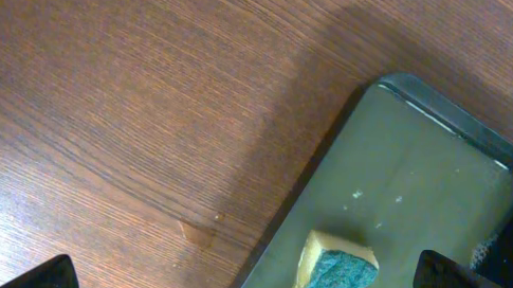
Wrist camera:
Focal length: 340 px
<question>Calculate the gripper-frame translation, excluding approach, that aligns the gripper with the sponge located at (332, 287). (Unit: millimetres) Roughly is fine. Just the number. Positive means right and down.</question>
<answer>64, 135</answer>
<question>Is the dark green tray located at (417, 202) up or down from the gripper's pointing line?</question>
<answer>down</answer>
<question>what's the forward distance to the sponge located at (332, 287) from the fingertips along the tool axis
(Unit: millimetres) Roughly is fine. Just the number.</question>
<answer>116</answer>
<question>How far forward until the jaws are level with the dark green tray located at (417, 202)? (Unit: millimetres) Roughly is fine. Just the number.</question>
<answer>164</answer>
